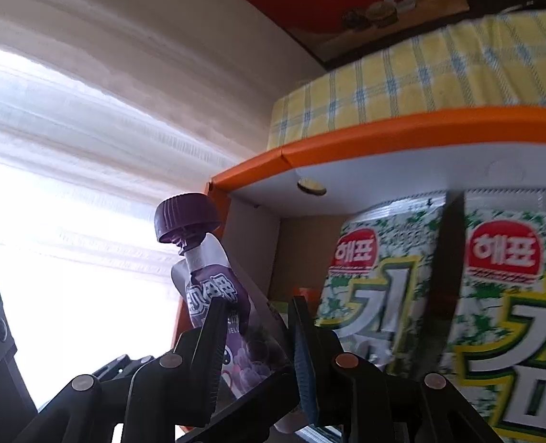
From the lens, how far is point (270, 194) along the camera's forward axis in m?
0.203

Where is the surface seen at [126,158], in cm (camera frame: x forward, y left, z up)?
(27.0, 14.9, 6.5)

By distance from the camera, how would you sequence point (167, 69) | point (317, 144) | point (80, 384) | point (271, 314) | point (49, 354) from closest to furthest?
point (80, 384), point (271, 314), point (317, 144), point (167, 69), point (49, 354)

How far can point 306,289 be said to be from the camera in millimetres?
201

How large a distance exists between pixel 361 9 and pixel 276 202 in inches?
16.10

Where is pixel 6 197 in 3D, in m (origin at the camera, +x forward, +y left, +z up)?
(0.208, 0.272, 0.027)

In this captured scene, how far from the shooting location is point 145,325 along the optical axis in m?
0.374

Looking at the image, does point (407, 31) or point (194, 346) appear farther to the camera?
point (407, 31)

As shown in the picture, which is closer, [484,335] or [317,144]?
[484,335]

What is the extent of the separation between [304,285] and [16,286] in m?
0.318

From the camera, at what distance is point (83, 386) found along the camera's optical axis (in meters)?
0.059

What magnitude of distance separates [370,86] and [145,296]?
0.368 m

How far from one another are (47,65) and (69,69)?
21 millimetres

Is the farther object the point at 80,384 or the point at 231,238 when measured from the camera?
the point at 231,238

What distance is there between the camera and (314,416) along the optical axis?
66mm

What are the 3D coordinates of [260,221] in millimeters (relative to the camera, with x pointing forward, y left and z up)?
(231, 10, 0)

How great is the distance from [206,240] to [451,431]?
12.7 cm

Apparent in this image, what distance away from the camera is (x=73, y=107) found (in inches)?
8.02

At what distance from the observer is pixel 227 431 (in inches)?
3.07

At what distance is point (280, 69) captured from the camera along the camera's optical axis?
1.158 feet

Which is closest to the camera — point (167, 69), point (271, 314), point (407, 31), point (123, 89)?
point (271, 314)

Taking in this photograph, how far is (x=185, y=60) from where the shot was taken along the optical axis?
0.847ft

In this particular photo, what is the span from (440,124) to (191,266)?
12.9 cm
